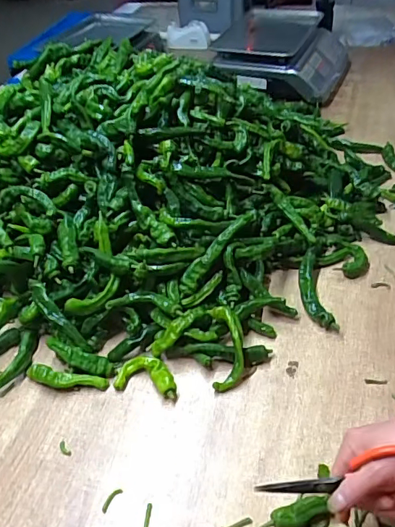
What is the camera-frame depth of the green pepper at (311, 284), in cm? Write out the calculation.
Edges: (306, 250), (331, 331)
Actual size parallel to the image plane ≈ 13.2 cm
Apparent size = sqrt((331 - 306)^2 + (331 - 250)^2) = 85 px
Focal length ≈ 460 px
Distance = focal length * actual size / apparent size = 460 * 13.2 / 85 = 71.4 cm
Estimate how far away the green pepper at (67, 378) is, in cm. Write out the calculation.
Edges: (27, 371), (107, 388)
Actual size parallel to the image plane ≈ 11.4 cm
Apparent size = sqrt((107 - 27)^2 + (388 - 371)^2) = 82 px
Distance = focal length * actual size / apparent size = 460 * 11.4 / 82 = 64.0 cm
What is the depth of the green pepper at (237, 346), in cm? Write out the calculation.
Edges: (226, 306), (228, 391)
Actual size parallel to the image plane ≈ 11.7 cm
Apparent size = sqrt((228 - 226)^2 + (391 - 306)^2) = 85 px
Distance = focal length * actual size / apparent size = 460 * 11.7 / 85 = 63.3 cm
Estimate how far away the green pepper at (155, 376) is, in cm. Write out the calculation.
Edges: (114, 379), (177, 391)
Actual size parallel to the image plane ≈ 8.7 cm
Apparent size = sqrt((177 - 114)^2 + (391 - 379)^2) = 64 px
Distance = focal length * actual size / apparent size = 460 * 8.7 / 64 = 62.5 cm
